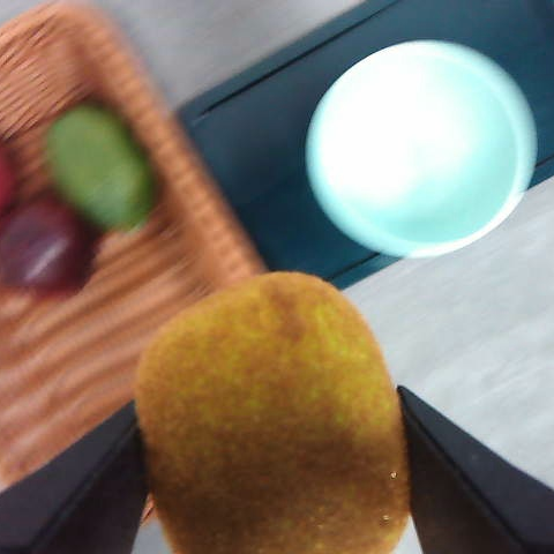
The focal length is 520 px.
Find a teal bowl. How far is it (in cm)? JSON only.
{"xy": [421, 152], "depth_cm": 35.2}
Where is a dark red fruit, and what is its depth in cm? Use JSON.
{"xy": [42, 248], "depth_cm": 30.2}
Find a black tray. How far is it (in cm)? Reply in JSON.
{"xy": [247, 124], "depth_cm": 36.2}
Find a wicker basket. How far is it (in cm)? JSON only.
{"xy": [31, 368], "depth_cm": 34.9}
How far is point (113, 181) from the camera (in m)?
0.31
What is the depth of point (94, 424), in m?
0.36
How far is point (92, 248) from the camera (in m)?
0.33
